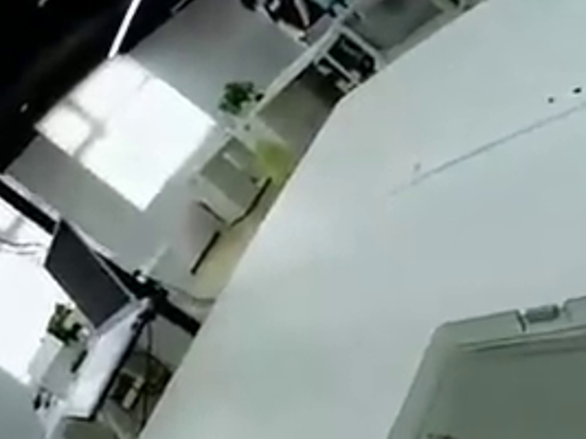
Roughly how far is the box at pixel (x=549, y=409) from the spot at pixel (x=207, y=154) in the actual scene in meters? Answer in JSON.
=> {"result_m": 5.19}
Work out how much farther the spot at pixel (x=345, y=282) lies from the camera than the box at pixel (x=549, y=409) does. Measure in meters. Answer in JSON.
=> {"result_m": 0.33}
What's the straight distance from the spot at pixel (x=209, y=44) over to the spot at pixel (x=345, y=282) in meters? Answer in JSON.
=> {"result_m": 5.65}
Figure out the depth difference between the spot at pixel (x=207, y=154) and the closer spot at pixel (x=481, y=387)
Measure in meters. Answer in JSON.
=> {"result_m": 4.96}
Let me know the depth of the spot at pixel (x=159, y=91). Measure in meters. Answer in JSON.
=> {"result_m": 5.16}
Who's closer to the camera, the spot at pixel (x=174, y=306) or the spot at pixel (x=161, y=36)? Answer in JSON.
=> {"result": "spot at pixel (x=174, y=306)"}
